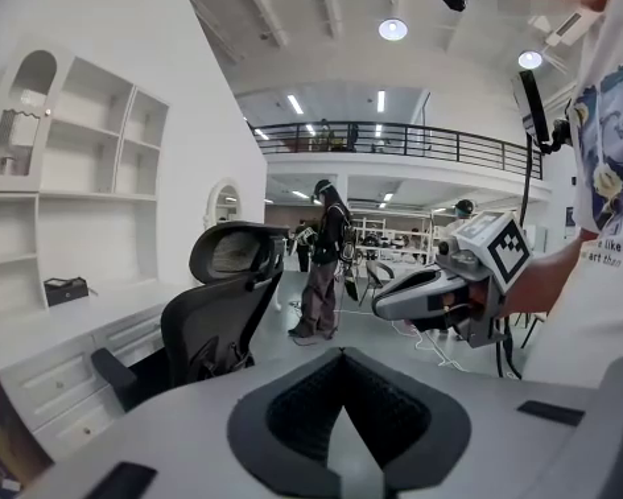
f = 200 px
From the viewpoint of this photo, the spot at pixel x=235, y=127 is 1987 millimeters away.
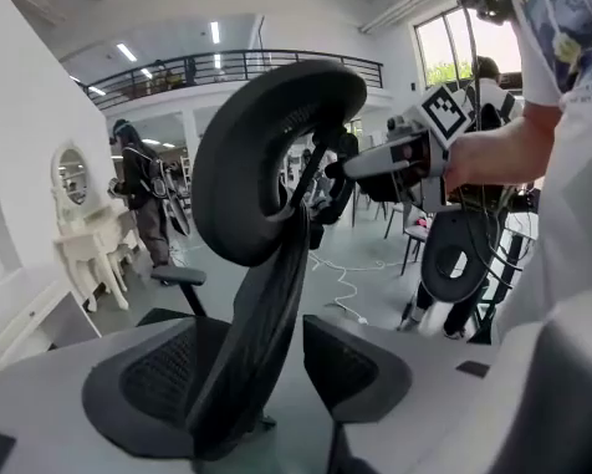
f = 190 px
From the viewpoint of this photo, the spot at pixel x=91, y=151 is 1132 millimeters away.
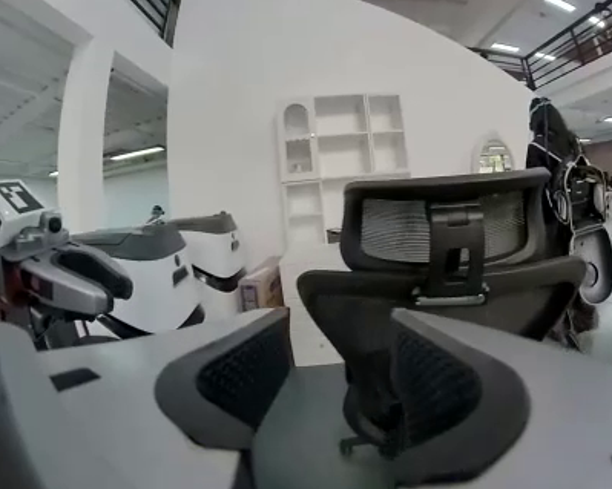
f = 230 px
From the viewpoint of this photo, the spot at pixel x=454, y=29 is 3239 millimeters away.
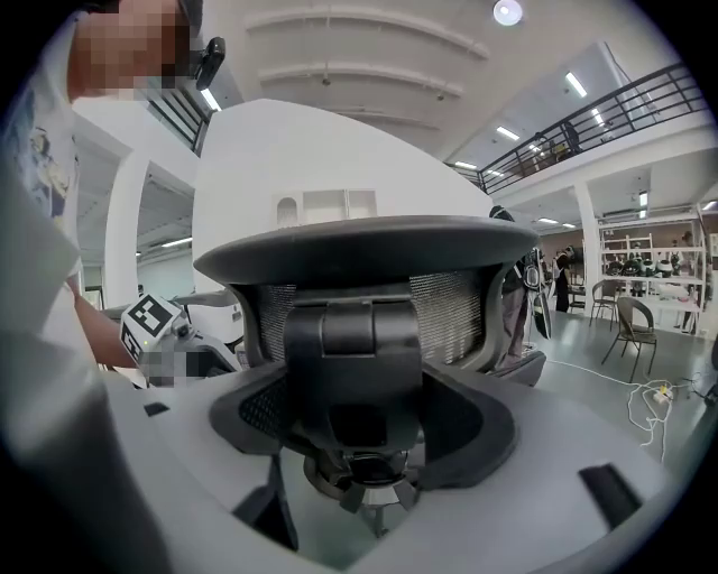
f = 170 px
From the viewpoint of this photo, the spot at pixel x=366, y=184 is 1654 millimeters away.
